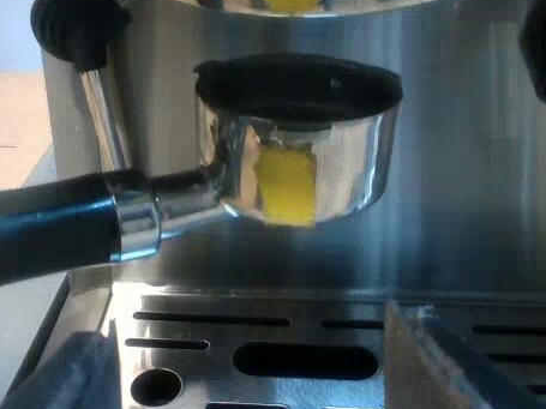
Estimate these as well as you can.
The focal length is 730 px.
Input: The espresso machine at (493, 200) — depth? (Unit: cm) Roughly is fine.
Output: 29
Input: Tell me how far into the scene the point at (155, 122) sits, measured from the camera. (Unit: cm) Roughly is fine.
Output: 28
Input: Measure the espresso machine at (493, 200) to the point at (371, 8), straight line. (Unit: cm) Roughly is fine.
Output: 15
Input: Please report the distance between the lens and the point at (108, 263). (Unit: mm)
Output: 215
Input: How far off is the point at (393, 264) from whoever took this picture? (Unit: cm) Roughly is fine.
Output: 31
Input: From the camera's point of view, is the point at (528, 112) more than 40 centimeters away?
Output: no
